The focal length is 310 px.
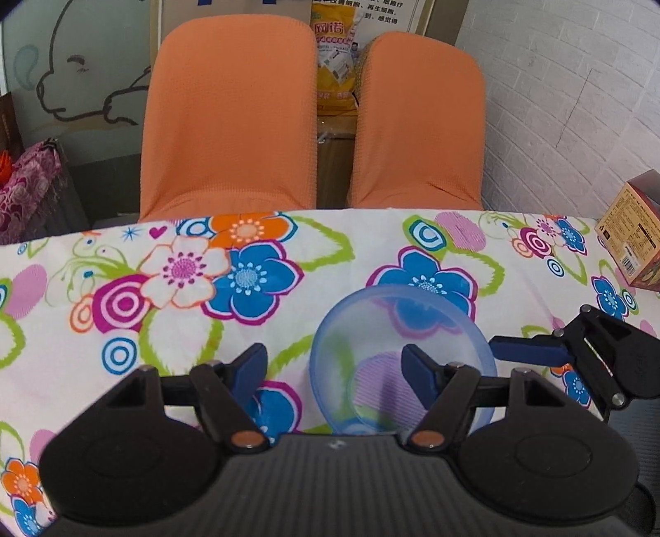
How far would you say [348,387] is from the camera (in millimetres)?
172

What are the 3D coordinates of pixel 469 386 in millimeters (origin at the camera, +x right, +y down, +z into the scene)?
(40, 35, 86)

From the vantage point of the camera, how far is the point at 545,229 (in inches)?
13.35

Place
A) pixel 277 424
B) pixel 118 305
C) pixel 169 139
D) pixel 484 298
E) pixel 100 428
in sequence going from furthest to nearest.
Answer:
pixel 169 139
pixel 484 298
pixel 118 305
pixel 277 424
pixel 100 428

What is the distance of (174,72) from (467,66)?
690mm

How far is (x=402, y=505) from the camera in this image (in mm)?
40

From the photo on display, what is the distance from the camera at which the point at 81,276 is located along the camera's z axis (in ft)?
0.585

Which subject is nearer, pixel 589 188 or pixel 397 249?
pixel 397 249

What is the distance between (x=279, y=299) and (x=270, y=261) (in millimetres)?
35

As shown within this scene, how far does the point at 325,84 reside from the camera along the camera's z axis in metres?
0.831

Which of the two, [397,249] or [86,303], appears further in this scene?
[397,249]

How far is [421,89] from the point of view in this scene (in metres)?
0.612

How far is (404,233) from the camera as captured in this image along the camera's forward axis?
272mm

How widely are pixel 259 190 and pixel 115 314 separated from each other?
19.68 inches

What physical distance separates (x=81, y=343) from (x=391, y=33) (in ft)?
2.504

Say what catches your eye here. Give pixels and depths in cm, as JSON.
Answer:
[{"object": "table", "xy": [371, 231], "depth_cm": 26.5}, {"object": "yellow bag", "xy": [334, 66], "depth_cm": 80.2}]

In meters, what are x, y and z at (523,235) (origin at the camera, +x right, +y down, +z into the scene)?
(0.216, -0.046, 0.316)

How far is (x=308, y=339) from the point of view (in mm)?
190
